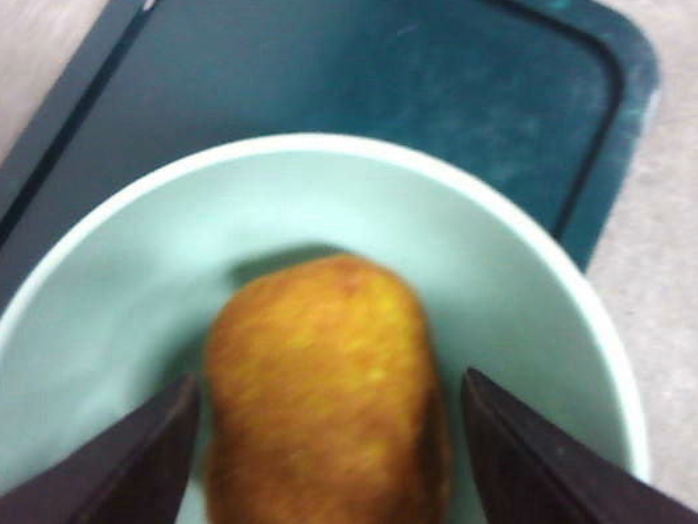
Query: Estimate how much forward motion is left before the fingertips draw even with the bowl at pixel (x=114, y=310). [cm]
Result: 1.8 cm.
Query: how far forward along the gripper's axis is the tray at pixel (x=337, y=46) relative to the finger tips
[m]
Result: 0.095 m.
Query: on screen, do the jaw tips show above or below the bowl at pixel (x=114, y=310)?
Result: Below.
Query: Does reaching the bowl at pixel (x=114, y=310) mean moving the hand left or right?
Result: Left.
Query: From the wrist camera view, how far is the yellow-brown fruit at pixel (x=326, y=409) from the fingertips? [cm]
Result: 0.5 cm.
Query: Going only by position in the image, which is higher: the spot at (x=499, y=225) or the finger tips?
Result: The spot at (x=499, y=225).
